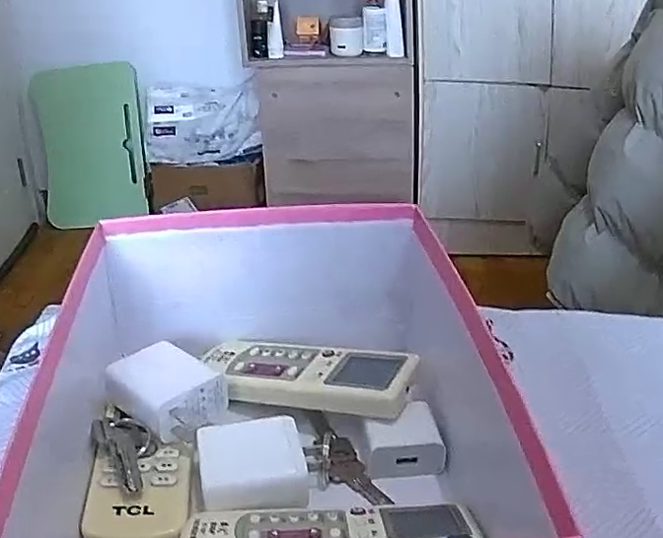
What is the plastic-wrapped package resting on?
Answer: The plastic-wrapped package is on a brown cardboard box.
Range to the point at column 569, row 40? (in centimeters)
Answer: roughly 204 centimetres
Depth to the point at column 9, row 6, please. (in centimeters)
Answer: roughly 230 centimetres
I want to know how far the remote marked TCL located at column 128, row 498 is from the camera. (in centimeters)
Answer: roughly 36 centimetres
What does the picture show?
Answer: A pink-rimmed white box holding remotes, white power adapters and keys sits on a white quilted surface in a room with cabinets, a shelf and a green board against the wall.
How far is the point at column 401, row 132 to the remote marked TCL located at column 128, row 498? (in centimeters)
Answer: roughly 193 centimetres
